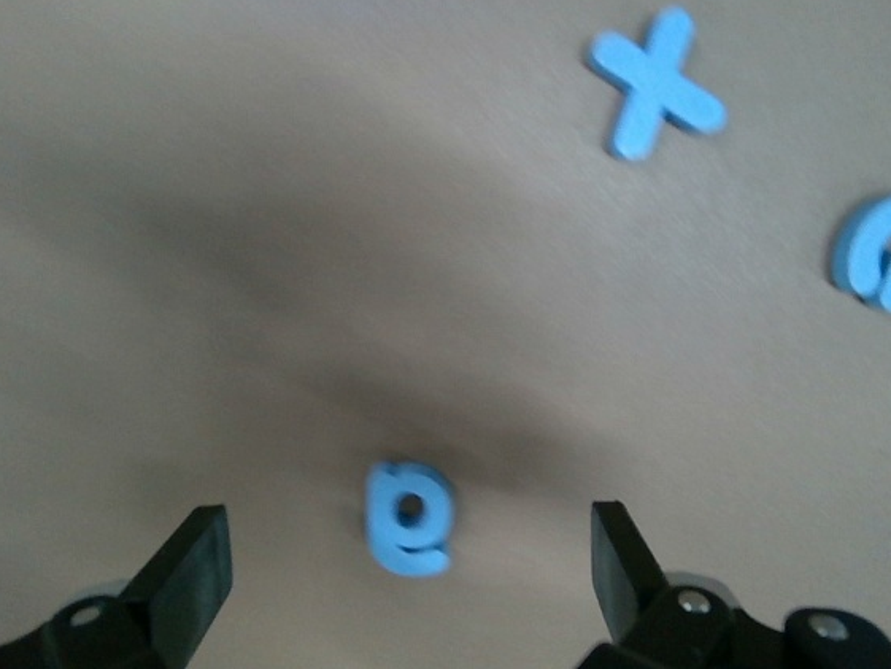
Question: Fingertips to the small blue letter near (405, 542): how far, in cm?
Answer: 1.9 centimetres

